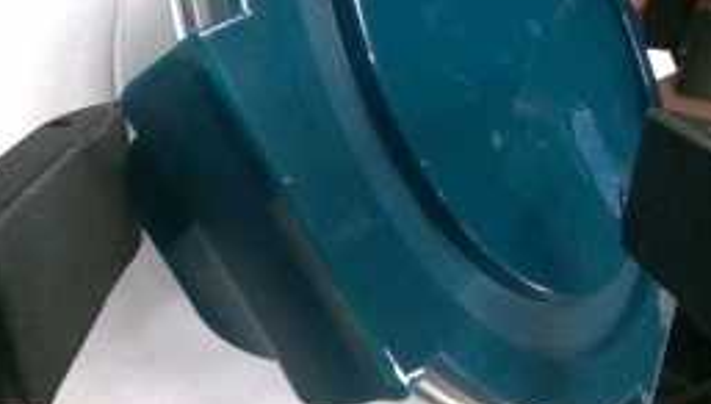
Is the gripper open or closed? The gripper is partly open, with its fingers apart on either side of an object.
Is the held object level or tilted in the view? tilted
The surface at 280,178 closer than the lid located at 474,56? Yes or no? Yes.
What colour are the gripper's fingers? dark grey or black
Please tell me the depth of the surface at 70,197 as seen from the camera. About 76 mm.
